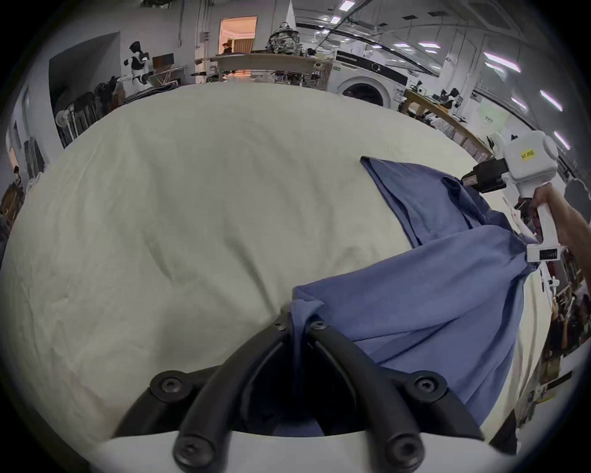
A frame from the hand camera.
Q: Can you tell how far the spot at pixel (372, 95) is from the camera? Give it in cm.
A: 95.2
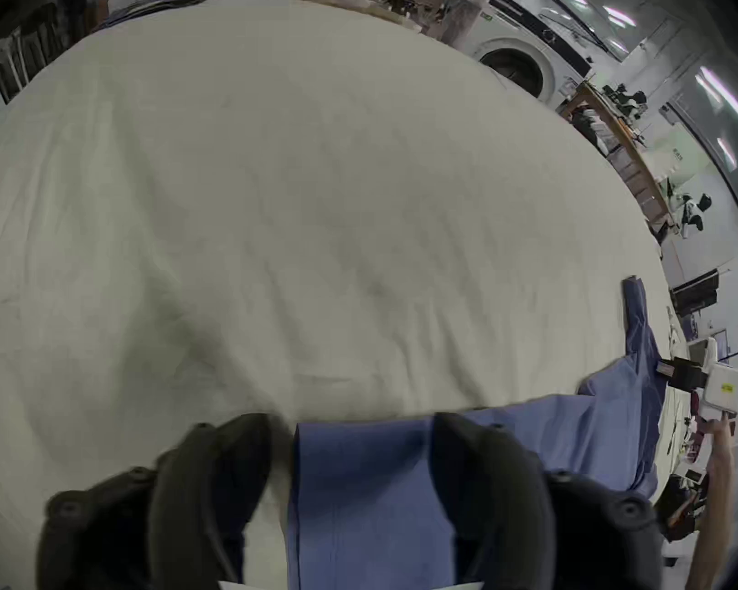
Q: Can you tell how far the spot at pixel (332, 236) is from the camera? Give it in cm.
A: 13.9
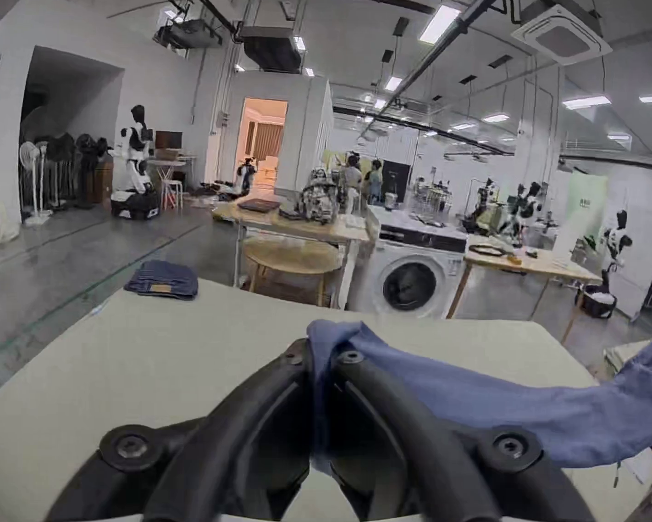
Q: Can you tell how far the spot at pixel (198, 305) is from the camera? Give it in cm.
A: 86.0
